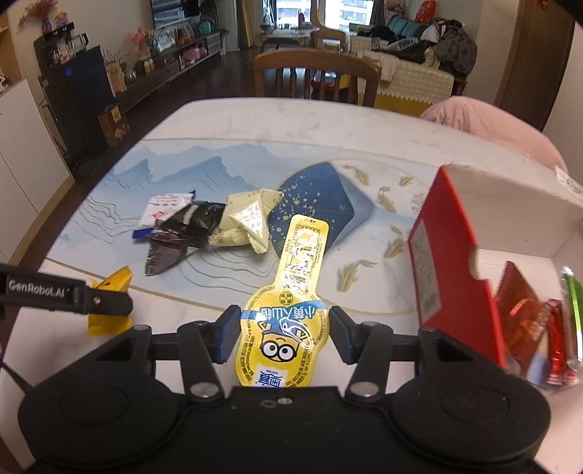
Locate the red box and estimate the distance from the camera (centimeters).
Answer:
(452, 263), 18.6 centimeters

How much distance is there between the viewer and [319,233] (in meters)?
0.167

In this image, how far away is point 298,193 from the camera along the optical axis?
13.48 inches

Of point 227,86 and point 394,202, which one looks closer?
point 394,202

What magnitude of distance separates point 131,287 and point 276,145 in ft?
0.981

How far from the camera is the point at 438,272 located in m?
0.210

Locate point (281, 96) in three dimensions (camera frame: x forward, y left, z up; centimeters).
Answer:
(234.1, 5.0, 147.5)

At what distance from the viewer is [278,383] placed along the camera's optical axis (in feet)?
0.411

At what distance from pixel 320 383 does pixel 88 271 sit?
11.56 inches

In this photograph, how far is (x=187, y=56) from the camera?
2.698m

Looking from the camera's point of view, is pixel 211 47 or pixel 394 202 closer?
pixel 394 202

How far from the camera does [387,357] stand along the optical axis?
0.071 metres

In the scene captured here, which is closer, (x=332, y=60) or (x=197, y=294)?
(x=197, y=294)

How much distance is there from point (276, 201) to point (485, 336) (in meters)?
0.237

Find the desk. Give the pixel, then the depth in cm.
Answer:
(254, 120), 46.7 cm

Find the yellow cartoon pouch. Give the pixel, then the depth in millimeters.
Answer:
(287, 302), 149 millimeters

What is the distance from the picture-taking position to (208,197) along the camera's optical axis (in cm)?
34.2

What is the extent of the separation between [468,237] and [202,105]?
1.884 ft

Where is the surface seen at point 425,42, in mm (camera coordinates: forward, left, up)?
(1368, -1025, 1517)

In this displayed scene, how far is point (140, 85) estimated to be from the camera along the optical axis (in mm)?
2018
